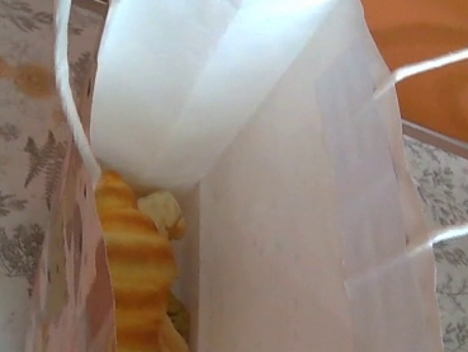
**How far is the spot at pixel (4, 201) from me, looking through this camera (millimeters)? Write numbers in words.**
three hundred ninety-one millimetres

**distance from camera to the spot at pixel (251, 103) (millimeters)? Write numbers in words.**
three hundred twenty millimetres

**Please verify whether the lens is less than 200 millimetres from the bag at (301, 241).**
no

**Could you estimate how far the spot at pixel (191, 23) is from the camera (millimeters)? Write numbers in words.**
two hundred fifty-two millimetres

